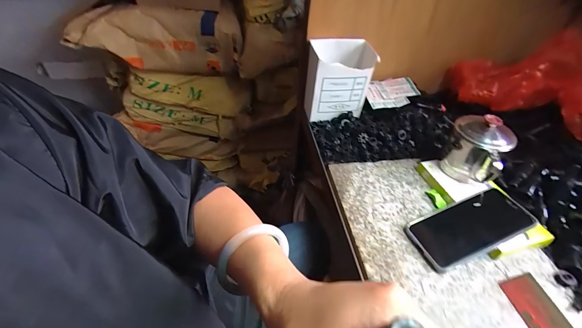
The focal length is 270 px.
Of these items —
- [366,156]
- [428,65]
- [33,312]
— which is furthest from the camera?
[428,65]

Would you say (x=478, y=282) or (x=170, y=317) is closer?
(x=170, y=317)

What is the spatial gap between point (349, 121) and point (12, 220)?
0.516 m

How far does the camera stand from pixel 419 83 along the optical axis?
860 mm

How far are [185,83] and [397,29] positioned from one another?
744 millimetres

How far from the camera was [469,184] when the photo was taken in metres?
0.443

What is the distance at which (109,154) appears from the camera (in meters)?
0.206

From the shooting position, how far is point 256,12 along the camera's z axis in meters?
0.959

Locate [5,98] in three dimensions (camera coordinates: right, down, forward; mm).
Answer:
(-176, -40, 167)

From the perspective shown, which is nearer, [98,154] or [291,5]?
[98,154]

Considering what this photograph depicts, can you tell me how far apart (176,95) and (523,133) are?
1.064 metres

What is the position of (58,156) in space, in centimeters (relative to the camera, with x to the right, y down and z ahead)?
(-15.5, -0.5, 18.0)

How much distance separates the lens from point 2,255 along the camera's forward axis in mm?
143

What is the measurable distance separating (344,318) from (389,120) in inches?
19.01

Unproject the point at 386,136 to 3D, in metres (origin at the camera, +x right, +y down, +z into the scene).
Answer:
(0.188, -0.055, 0.535)

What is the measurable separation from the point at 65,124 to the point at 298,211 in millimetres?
773

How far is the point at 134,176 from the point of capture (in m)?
0.234

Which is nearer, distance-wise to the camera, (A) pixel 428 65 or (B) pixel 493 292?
(B) pixel 493 292

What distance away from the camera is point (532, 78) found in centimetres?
52.3

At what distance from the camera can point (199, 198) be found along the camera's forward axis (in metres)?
0.280

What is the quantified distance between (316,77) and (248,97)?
1.943 feet

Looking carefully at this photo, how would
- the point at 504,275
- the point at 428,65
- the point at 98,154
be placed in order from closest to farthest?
the point at 98,154
the point at 504,275
the point at 428,65

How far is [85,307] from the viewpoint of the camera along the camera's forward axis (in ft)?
0.576
